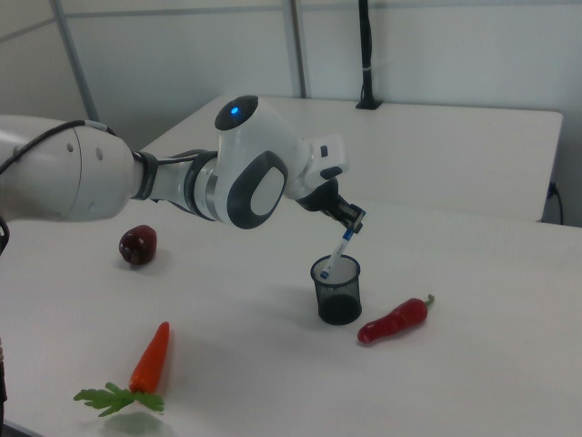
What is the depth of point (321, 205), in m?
0.888
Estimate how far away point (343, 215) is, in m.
0.947
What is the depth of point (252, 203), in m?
0.745
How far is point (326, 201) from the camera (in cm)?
88.6
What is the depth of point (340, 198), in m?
0.903
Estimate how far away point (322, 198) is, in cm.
87.6
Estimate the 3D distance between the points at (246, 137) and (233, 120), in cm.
2.9
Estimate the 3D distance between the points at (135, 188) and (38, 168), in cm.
21.0
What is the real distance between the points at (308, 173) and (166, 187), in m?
0.207
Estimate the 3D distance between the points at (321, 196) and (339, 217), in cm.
8.8
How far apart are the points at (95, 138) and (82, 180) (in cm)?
5.0
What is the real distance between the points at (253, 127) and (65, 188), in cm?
26.7
